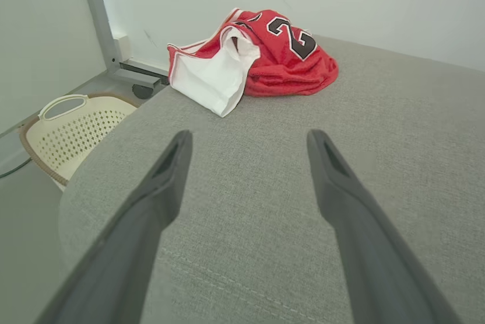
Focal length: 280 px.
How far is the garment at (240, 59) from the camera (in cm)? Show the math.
Actual size ≈ 21.3 cm
Edge pixels: (169, 78), (314, 40)
Apparent size = √((314 − 169)² + (78 − 40)²) = 150 px
Distance from the camera = focal length × actual size ÷ apparent size = 280 × 21.3 ÷ 150 = 39.8 cm
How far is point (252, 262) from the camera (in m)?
0.223
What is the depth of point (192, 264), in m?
0.223
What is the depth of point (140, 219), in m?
0.071
